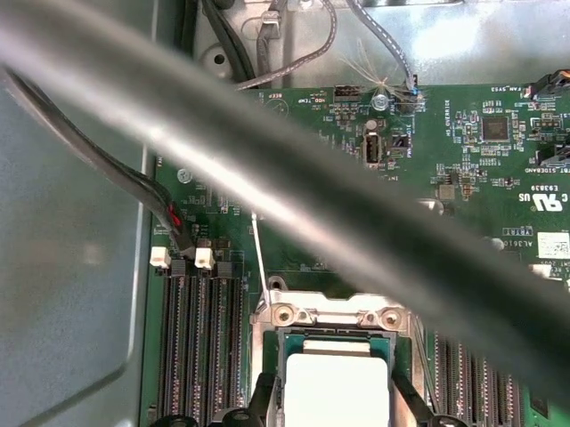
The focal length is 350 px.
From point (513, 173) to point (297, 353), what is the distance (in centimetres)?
12.5

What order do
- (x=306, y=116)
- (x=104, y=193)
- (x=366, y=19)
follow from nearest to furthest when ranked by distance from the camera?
(x=366, y=19)
(x=104, y=193)
(x=306, y=116)

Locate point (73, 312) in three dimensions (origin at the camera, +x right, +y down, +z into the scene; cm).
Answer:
(-7.5, 3.4, 12.3)

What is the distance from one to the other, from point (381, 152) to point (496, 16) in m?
0.100

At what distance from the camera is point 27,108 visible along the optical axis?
93 mm

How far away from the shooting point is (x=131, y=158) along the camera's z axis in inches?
6.27

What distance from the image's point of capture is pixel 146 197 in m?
0.120

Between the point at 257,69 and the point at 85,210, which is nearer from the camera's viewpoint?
the point at 85,210

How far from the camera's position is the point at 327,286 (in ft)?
0.524

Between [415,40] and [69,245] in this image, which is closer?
[69,245]

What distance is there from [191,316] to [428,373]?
10.7 centimetres

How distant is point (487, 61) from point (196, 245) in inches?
6.74

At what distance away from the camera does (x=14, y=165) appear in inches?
3.89

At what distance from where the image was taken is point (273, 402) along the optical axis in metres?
0.165

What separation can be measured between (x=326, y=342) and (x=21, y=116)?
13.5 centimetres

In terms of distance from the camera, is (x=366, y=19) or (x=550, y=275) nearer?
(x=366, y=19)

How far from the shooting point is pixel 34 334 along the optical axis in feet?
0.348

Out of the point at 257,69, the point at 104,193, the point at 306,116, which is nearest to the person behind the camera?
the point at 104,193

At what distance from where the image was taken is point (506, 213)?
0.155 meters

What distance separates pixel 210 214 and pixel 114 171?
2.58 inches

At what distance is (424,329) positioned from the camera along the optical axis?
0.153m

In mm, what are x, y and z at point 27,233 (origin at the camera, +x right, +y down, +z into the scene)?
(-77, 5, 103)

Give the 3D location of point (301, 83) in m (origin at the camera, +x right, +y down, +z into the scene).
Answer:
(0.008, -0.071, 0.186)
